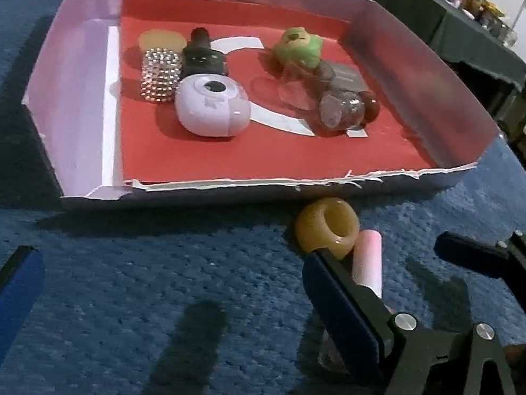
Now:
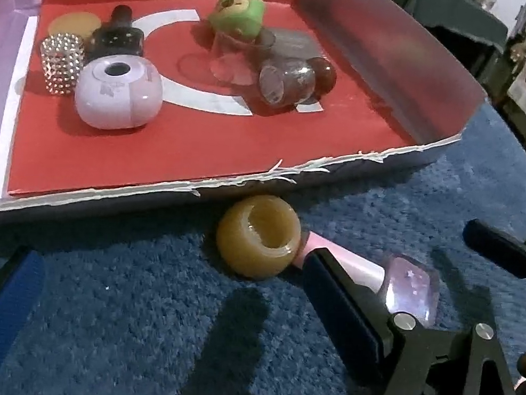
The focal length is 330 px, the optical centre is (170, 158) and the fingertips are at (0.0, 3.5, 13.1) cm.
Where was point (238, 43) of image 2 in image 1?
[304, 73]
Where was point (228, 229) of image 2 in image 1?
[305, 222]
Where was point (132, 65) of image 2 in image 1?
[227, 84]
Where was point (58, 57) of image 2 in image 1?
[161, 69]
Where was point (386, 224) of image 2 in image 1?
[415, 231]
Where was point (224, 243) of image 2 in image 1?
[302, 232]
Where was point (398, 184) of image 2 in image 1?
[425, 201]
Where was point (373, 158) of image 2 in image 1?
[412, 174]
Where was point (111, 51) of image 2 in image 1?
[199, 69]
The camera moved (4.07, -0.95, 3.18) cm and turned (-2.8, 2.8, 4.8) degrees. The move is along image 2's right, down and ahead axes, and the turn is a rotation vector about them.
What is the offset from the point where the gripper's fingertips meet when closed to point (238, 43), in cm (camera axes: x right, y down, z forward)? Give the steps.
Same point in image 1: (304, 73)
Lens distortion: too large to triangulate
Depth ~ 22.9 cm
Right of the camera ~ 5.0 cm
Down from the camera ~ -8.5 cm
Offset = (right, down, depth) - fingertips = (5.0, -8.5, 22.9) - (0.0, 3.5, 13.1) = (5.0, -12.0, 9.8) cm
Between the fingers? no
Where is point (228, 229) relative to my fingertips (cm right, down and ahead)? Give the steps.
Same point in image 1: (305, 222)
Lens distortion: too large to triangulate
Depth ~ 12.9 cm
Right of the camera = (x - centre x) * depth / focal length = (228 - 170) * 12.9 / 330 = 2.3 cm
Down from the camera = (y - centre y) * depth / focal length = (229 - 158) * 12.9 / 330 = 2.8 cm
Offset = (right, down, depth) - fingertips = (2.3, 2.8, 12.9) - (0.0, 3.5, 13.1) = (2.3, -0.7, -0.2) cm
Between the fingers? maybe
